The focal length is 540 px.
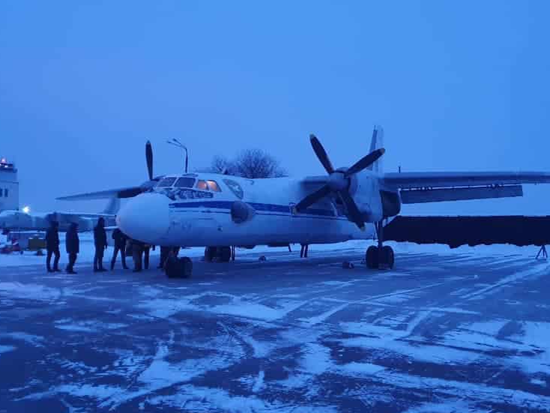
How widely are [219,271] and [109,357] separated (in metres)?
11.2

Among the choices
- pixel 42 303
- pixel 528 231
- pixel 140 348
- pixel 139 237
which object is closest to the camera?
pixel 140 348

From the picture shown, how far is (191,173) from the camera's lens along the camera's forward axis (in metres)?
15.3

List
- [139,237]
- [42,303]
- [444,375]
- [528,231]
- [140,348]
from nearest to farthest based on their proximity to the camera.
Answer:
[444,375], [140,348], [42,303], [139,237], [528,231]

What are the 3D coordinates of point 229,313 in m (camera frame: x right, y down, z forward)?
(-0.75, 1.79, 9.12)

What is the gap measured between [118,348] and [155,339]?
599 millimetres

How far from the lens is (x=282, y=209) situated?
17.9 metres

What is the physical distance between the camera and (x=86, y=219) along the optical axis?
5984cm

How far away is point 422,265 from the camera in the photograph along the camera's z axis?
21.3 metres

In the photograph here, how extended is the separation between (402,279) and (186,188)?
6.51m

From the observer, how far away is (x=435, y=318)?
8.53m

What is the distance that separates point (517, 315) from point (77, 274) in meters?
12.4

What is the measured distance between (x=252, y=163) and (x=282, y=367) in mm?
50486

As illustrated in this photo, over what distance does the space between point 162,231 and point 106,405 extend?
913 cm

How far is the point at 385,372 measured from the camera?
5534 millimetres

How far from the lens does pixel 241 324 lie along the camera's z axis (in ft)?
26.9

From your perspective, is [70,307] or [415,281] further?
[415,281]

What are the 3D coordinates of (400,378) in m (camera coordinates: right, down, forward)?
(1.24, 1.70, 5.31)

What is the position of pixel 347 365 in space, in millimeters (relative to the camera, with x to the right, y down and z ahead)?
(778, 1706, 5793)

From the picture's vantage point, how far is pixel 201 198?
14.7 m

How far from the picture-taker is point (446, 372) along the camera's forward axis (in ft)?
18.2

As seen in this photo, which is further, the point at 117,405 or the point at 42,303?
the point at 42,303

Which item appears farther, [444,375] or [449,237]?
[449,237]
